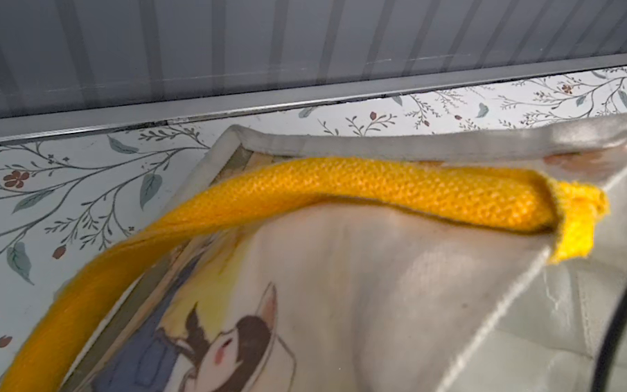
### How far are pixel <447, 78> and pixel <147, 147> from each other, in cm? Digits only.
34.8

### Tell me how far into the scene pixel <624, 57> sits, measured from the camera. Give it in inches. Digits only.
26.2

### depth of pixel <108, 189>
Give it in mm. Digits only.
400

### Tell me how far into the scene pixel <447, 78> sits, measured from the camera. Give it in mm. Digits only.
558

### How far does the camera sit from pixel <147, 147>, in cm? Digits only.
42.6

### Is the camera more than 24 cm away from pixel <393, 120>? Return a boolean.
True

